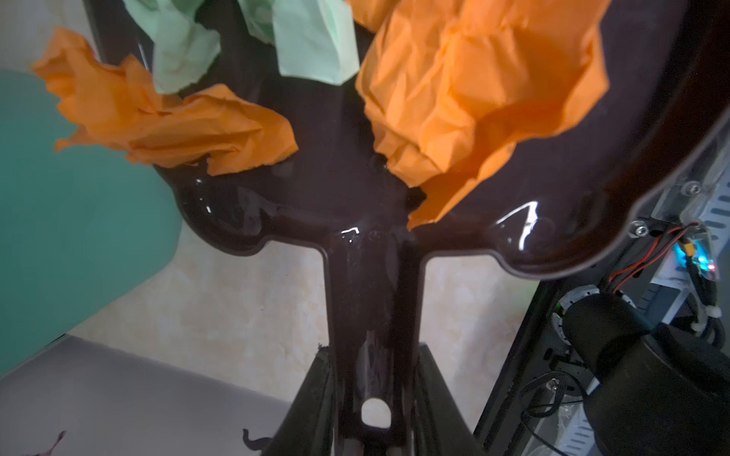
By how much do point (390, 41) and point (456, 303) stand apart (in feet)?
0.913

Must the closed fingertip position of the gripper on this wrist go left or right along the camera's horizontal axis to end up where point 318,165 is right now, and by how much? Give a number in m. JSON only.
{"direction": "left", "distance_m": 0.018}

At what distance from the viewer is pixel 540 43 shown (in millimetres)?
58

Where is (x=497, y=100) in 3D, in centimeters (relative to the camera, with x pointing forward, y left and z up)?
(6.6, -3.3, 2.9)

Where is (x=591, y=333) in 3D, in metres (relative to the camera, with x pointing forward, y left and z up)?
(0.193, -0.169, -0.081)

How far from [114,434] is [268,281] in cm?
31.9

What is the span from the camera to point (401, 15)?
0.061 meters

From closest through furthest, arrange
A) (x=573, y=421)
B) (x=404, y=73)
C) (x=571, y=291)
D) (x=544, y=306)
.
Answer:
1. (x=404, y=73)
2. (x=571, y=291)
3. (x=544, y=306)
4. (x=573, y=421)

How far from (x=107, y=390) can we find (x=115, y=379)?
0.015 metres

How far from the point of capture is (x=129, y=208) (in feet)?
0.703

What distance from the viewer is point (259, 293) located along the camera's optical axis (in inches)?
12.74

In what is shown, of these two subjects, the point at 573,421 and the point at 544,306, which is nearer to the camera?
the point at 544,306

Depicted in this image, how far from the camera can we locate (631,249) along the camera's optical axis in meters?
0.234

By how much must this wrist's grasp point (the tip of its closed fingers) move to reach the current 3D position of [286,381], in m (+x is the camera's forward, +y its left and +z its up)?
(0.268, 0.115, -0.166)

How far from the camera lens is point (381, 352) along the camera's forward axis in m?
0.082

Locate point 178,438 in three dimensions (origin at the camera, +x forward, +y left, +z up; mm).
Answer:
(369, 277, -299)

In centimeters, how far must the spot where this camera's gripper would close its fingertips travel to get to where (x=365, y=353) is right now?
1.7

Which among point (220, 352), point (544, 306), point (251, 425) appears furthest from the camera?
point (251, 425)

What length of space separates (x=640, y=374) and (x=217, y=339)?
433 millimetres

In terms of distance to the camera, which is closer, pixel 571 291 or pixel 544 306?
pixel 571 291

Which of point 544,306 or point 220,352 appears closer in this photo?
point 544,306

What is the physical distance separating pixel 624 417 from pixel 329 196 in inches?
8.43

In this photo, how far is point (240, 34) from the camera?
8.9 cm

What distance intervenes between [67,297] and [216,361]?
226 mm

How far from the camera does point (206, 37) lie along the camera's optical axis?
0.086 metres

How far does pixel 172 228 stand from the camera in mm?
278

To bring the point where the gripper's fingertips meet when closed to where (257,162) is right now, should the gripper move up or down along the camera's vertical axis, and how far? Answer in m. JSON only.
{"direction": "up", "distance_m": 0.070}
